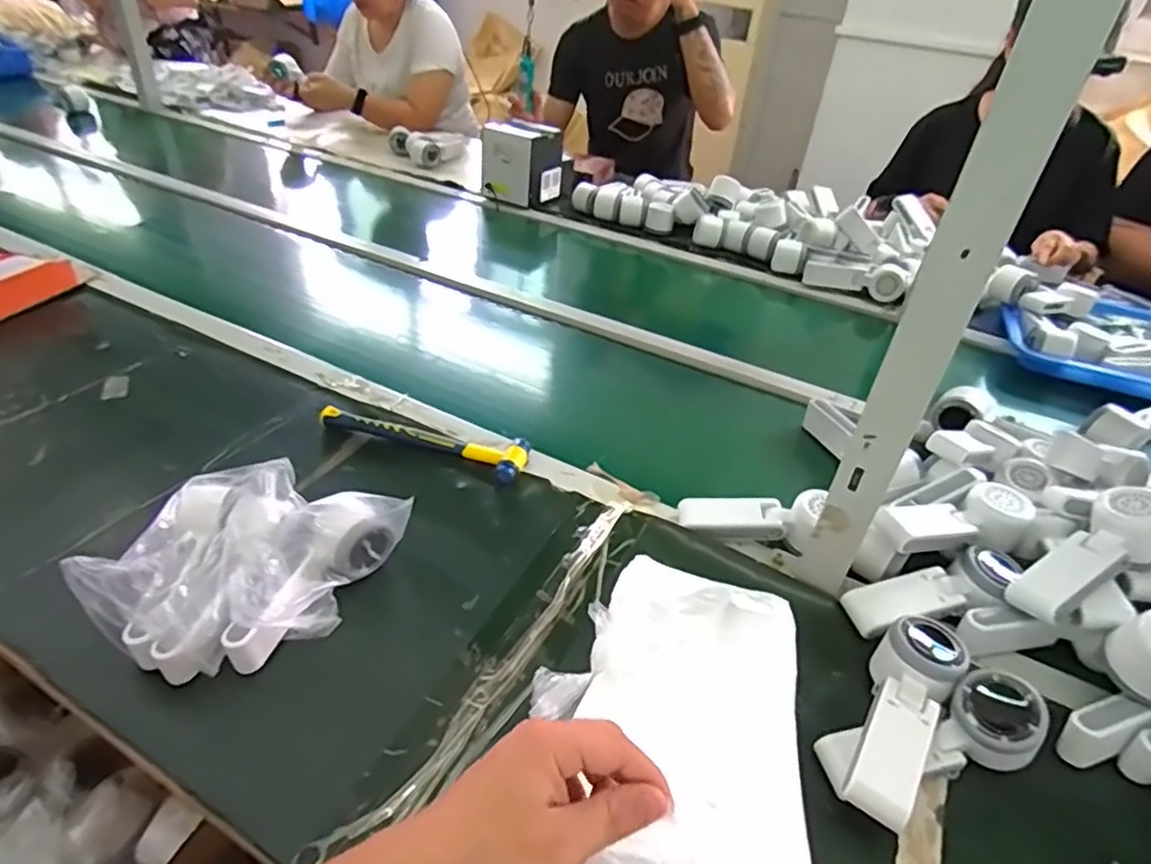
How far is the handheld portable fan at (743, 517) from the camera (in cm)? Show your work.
Edges: (678, 520), (822, 510)
True size parallel to the image plane ≈ 14.6 cm
Size in pixels = √((822 − 678)² + (520 − 510)²) = 144 px
Focal length ≈ 650 px
Depth = focal length × true size / size in pixels = 650 × 14.6 / 144 = 65.9 cm
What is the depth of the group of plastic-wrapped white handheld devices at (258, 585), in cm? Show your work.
Edges: (146, 670), (413, 499)
True size parallel to the image plane ≈ 26.9 cm
Size in pixels = √((413 − 146)² + (670 − 499)²) = 317 px
Depth = focal length × true size / size in pixels = 650 × 26.9 / 317 = 55.2 cm
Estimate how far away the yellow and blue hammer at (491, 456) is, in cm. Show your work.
Edges: (321, 423), (528, 460)
True size parallel to the image plane ≈ 24.1 cm
Size in pixels = √((528 − 321)² + (460 − 423)²) = 210 px
Depth = focal length × true size / size in pixels = 650 × 24.1 / 210 = 74.6 cm
